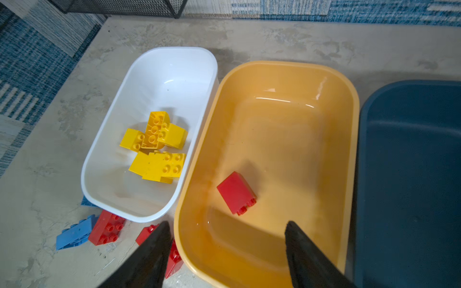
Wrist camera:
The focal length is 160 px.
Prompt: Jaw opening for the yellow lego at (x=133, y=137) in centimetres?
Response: 3.2

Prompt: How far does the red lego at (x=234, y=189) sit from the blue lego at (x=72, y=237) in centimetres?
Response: 25.5

